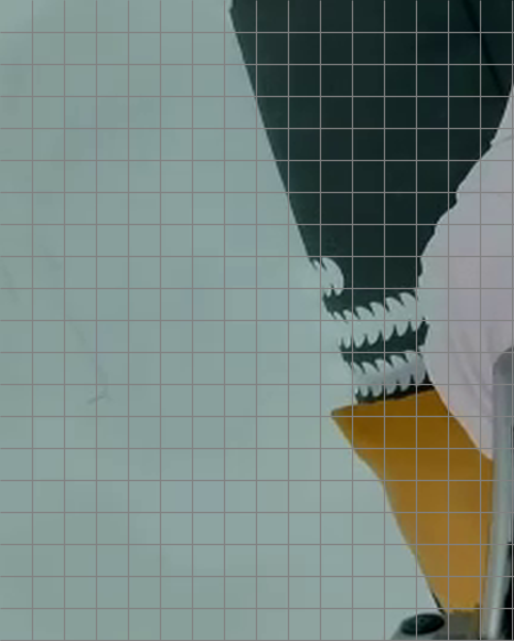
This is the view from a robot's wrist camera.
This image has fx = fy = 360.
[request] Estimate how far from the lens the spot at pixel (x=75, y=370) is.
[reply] 41.8 centimetres
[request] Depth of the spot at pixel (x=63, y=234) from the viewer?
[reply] 39.8 centimetres
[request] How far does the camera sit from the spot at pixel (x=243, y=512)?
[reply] 46.3 centimetres
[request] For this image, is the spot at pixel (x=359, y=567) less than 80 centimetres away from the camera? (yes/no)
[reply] yes
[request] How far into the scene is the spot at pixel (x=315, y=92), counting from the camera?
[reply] 34.4 centimetres
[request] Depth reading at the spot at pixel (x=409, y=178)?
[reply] 35.1 centimetres
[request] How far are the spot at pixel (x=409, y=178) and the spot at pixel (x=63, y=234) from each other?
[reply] 39.4 centimetres
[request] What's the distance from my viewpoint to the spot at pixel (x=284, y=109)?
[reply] 35.3 centimetres
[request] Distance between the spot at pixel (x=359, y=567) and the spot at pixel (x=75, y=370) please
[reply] 47.0 centimetres
